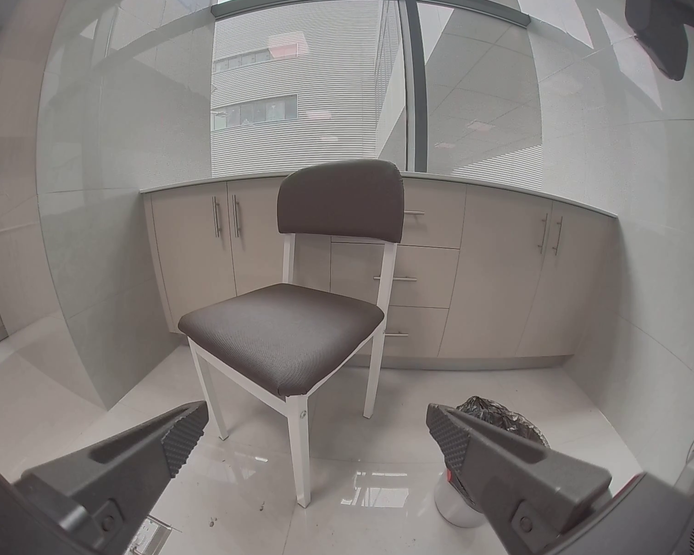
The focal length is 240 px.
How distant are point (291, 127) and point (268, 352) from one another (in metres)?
1.27

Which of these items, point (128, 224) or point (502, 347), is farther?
point (502, 347)

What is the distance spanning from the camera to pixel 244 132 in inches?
46.64

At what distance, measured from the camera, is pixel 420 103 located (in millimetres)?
1023

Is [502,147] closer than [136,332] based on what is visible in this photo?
No

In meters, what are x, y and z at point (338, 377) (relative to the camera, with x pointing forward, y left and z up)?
(0.961, 0.028, -0.423)

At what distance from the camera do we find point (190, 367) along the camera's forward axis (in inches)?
34.91

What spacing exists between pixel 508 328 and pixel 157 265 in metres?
1.52

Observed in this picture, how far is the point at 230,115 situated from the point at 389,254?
133.0 cm

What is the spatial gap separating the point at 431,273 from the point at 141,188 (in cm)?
120.0

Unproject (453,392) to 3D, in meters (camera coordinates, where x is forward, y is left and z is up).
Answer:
(0.882, -0.450, -0.463)

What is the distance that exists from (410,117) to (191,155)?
3.840 feet

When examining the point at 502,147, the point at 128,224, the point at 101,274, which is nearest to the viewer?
the point at 101,274

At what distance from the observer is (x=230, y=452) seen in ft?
1.80

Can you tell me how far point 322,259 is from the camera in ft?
2.70

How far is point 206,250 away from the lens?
0.81m

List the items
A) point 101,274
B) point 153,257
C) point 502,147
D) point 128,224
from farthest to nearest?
point 502,147 > point 153,257 > point 128,224 > point 101,274

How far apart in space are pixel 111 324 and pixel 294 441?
2.694ft

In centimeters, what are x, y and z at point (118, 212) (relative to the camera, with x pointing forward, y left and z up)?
(62.5, 84.4, 26.3)

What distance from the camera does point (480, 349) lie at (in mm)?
917

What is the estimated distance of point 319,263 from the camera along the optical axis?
82.8cm

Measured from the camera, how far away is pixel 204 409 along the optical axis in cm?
8.3

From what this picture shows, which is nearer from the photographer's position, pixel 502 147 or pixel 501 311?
pixel 501 311
